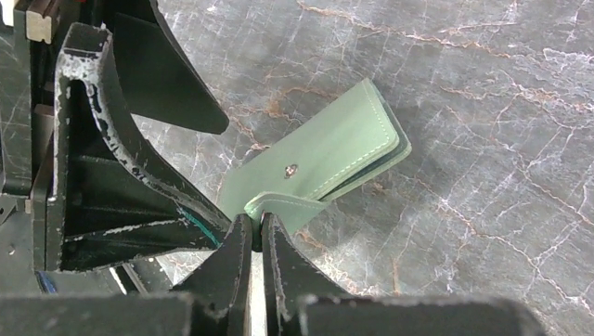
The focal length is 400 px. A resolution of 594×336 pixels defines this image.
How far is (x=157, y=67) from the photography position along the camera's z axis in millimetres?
213

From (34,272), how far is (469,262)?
12.85 inches

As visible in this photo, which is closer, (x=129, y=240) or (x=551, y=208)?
(x=129, y=240)

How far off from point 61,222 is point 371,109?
13.4cm

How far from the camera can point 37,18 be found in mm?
110

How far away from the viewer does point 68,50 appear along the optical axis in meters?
0.095

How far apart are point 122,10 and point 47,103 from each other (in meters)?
0.073

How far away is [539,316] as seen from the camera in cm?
18.7

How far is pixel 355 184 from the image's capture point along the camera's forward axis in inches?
7.02

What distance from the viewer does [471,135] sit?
0.704 feet

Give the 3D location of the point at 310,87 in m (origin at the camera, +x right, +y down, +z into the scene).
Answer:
(0.008, -0.051, 0.257)

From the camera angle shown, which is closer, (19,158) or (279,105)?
(19,158)

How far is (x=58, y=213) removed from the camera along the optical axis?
128 millimetres

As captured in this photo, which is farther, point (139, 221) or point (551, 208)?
point (551, 208)

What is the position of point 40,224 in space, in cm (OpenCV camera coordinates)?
(-8.9, 1.9, 13.0)

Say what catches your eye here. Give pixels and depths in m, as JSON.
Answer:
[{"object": "holder", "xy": [326, 152], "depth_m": 0.186}]

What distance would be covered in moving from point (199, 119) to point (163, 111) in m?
0.022

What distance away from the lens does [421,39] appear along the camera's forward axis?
236 mm
